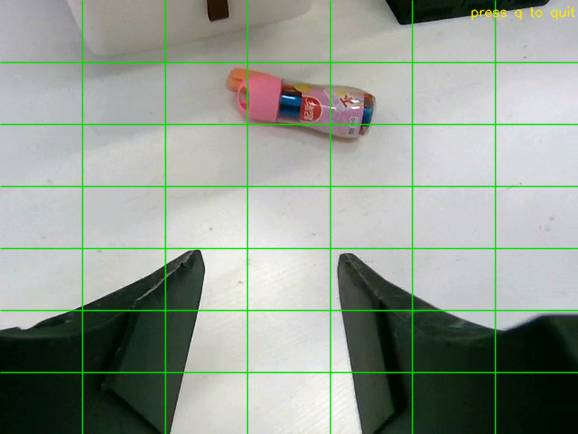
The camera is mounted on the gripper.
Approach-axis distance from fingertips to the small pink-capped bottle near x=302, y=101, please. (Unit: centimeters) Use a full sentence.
Projected onto the approach axis, the distance from the fingertips to the small pink-capped bottle near x=302, y=101 comes to 22.2 centimeters.
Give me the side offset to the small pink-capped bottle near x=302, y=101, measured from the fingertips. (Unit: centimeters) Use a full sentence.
Seen from the wrist camera, the small pink-capped bottle near x=302, y=101 is offset from the fingertips by 2.4 centimeters to the right.
